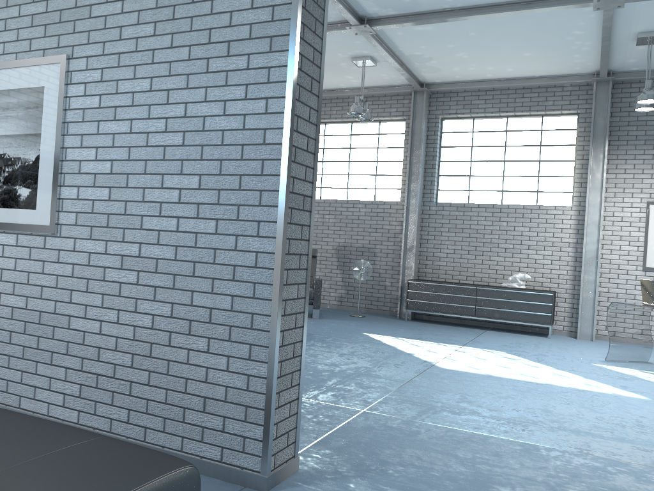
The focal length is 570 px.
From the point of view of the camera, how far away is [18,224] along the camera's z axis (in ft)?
10.8

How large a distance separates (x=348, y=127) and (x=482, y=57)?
313 centimetres

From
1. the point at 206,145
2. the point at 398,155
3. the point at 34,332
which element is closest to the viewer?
the point at 206,145

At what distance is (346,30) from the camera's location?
717cm

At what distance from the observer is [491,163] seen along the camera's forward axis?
952 cm

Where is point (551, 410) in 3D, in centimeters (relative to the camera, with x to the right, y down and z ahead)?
(172, 126, 434)

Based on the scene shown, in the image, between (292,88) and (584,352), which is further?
(584,352)

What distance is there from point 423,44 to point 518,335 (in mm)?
4422

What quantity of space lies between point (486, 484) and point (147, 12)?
298cm

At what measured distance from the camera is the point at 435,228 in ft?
31.8

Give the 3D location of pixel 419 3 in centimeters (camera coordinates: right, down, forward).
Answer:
(107, -279, 653)

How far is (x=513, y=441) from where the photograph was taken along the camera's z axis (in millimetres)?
3530

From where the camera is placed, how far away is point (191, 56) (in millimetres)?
2833

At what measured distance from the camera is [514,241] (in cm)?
914

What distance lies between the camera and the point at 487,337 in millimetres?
8005

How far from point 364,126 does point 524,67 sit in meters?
3.07

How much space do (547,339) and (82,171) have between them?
23.1 ft

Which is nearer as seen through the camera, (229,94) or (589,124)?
(229,94)

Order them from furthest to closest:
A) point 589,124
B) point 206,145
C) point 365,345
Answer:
point 589,124 > point 365,345 > point 206,145

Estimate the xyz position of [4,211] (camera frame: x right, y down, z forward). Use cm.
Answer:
(-191, -20, 337)

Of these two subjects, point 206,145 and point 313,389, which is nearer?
point 206,145

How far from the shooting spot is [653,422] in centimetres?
417

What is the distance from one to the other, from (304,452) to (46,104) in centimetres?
245
